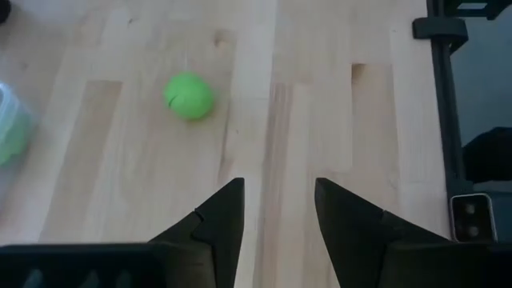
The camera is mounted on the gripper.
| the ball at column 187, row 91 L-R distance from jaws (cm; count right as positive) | -8.4 |
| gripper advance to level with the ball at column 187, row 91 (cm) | 17.4 |
